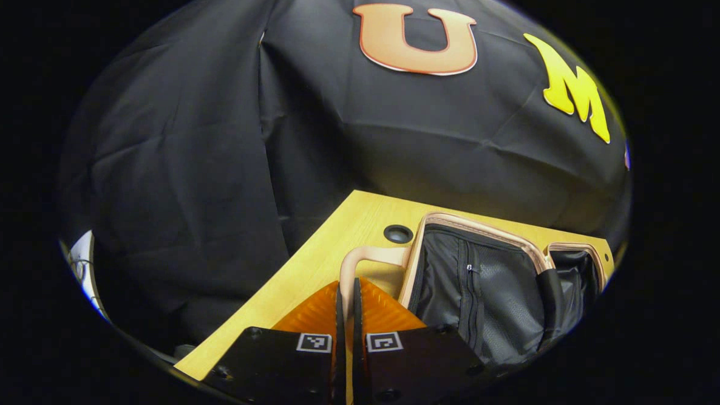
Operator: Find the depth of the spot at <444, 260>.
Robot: 20.5 centimeters
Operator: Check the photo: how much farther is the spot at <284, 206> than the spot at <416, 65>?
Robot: 25.2 centimeters
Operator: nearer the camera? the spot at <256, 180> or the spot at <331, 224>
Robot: The spot at <331, 224>
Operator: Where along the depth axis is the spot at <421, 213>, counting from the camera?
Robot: 38.4 centimeters
